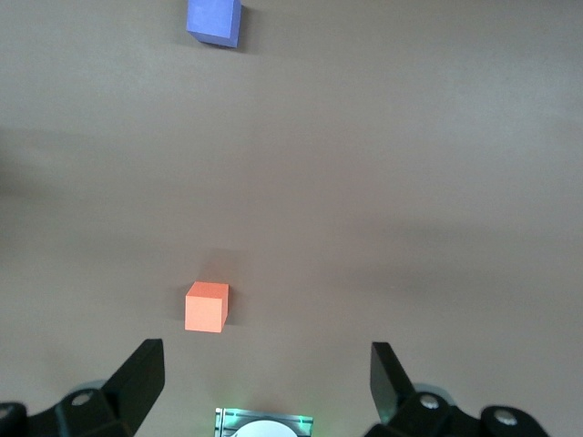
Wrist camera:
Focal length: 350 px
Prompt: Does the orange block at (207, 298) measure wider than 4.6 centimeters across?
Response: yes

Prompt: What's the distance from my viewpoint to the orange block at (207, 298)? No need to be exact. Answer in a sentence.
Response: I'd say 57 centimeters.

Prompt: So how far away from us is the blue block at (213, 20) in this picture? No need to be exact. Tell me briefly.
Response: 47 centimeters, roughly.

